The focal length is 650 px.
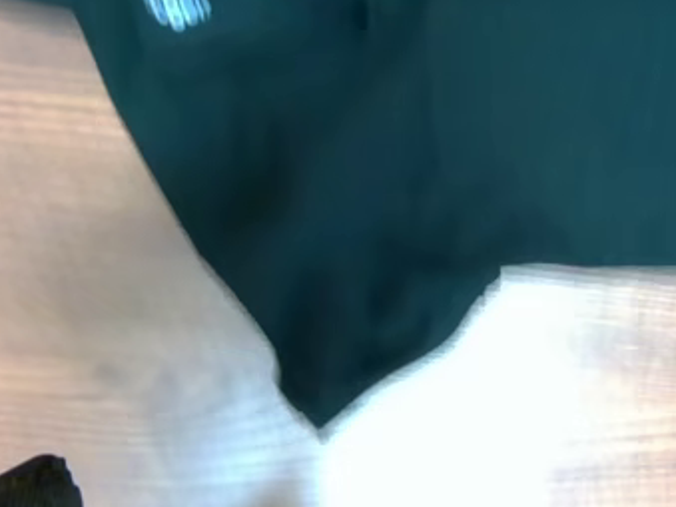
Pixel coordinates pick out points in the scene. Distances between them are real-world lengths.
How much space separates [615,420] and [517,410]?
2.38 inches

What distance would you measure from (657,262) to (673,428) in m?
0.105

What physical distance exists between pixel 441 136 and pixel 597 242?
0.107m

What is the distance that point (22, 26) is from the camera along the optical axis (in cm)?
35.2

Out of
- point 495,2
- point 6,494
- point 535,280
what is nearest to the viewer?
point 6,494

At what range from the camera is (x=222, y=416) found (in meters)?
0.390

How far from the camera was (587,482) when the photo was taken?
0.387m

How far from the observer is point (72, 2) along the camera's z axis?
346 mm

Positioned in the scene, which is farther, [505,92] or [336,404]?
[336,404]

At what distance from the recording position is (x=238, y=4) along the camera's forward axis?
340mm

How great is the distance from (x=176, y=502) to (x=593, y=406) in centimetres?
26.1

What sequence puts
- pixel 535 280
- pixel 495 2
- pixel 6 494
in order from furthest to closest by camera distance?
pixel 535 280
pixel 495 2
pixel 6 494

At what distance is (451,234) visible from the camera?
35.4cm

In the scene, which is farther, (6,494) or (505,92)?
(505,92)

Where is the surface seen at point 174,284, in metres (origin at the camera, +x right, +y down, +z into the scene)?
(-0.092, 0.018, 0.375)

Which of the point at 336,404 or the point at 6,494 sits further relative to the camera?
the point at 336,404

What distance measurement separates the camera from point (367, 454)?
391mm

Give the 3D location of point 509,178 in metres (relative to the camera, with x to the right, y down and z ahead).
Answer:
(0.095, -0.041, 0.353)

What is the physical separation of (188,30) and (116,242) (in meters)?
0.122

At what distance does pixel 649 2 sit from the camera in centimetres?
33.1

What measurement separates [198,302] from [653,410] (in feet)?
0.911

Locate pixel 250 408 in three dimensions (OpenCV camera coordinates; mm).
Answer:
(-51, 92, 388)

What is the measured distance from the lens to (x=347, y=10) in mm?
339
